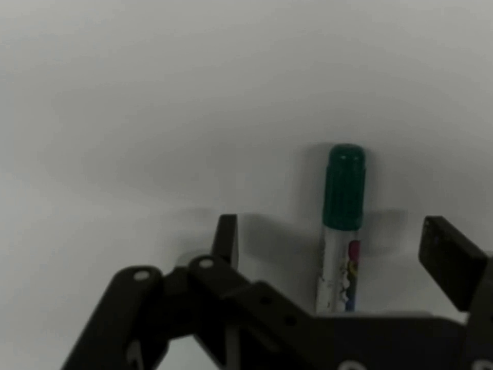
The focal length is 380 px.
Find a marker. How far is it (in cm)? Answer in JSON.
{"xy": [345, 168], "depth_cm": 15.2}
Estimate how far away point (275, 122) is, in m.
0.158
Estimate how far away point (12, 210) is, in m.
0.171
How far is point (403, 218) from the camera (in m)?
0.172
